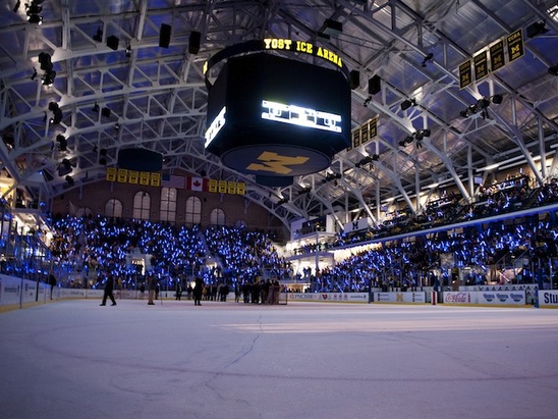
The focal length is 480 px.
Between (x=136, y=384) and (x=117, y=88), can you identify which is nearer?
(x=136, y=384)

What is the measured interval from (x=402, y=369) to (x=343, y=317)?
8.56 metres

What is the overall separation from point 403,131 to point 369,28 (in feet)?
40.8

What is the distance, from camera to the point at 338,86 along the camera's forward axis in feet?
63.1

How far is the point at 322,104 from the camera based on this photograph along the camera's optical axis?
18.6m

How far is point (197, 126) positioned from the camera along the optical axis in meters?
43.5

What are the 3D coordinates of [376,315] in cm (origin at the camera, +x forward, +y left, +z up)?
(1317, -270, -293)

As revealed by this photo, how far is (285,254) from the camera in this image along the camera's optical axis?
61.0 metres

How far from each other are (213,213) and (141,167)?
29.6 metres

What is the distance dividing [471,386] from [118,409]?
6.63 ft

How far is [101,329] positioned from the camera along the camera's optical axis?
718cm

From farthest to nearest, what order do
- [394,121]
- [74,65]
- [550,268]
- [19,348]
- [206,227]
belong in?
[206,227]
[394,121]
[74,65]
[550,268]
[19,348]

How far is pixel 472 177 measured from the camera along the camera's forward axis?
36.5 metres

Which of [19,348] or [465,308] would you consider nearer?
[19,348]

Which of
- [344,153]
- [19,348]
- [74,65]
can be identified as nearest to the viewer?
[19,348]

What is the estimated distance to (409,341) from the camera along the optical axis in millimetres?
5753

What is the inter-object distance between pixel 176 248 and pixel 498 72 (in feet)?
111

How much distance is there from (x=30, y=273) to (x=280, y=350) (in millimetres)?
15101

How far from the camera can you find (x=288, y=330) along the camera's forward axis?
24.4ft

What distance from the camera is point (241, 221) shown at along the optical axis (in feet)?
200

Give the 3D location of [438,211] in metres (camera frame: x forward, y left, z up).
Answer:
(38.13, -12.85, -0.16)

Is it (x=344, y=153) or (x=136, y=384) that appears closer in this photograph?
(x=136, y=384)

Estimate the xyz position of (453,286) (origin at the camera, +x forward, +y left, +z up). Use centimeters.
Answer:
(2588, -957, -424)
